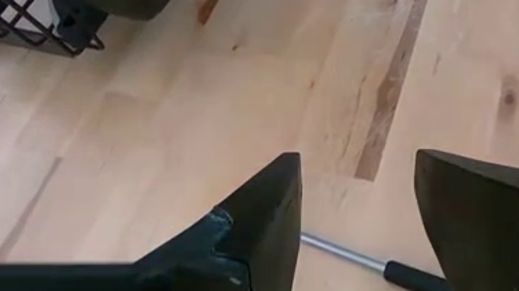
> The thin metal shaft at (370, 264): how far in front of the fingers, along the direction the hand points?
2 inches.
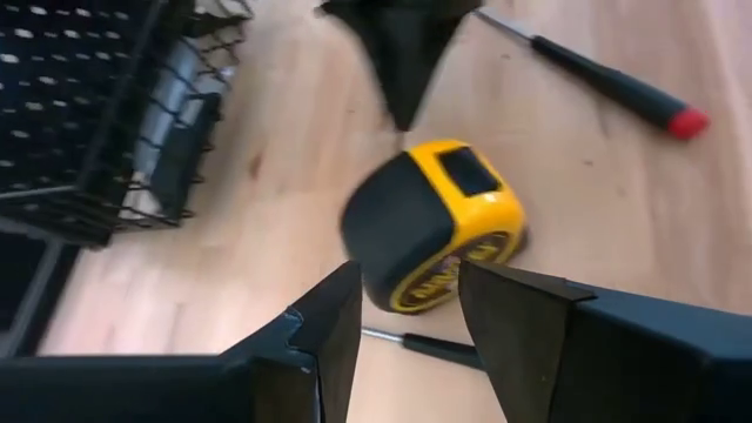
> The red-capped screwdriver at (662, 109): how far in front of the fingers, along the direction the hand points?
4 inches.
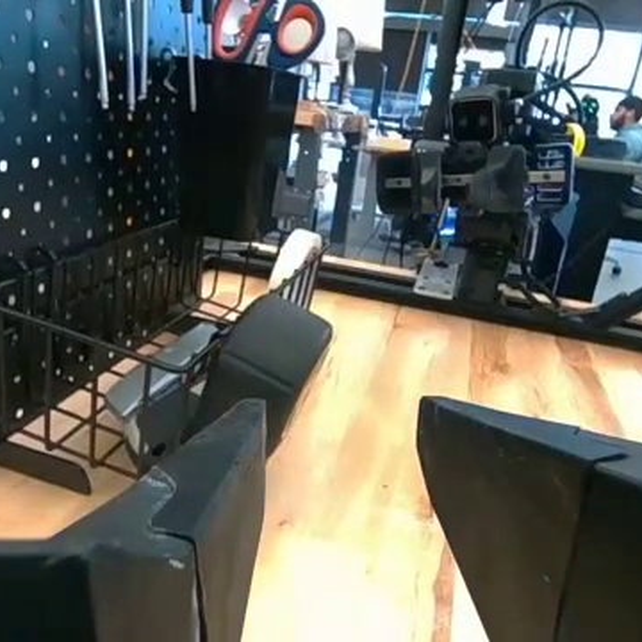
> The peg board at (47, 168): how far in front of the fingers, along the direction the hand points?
10 inches.
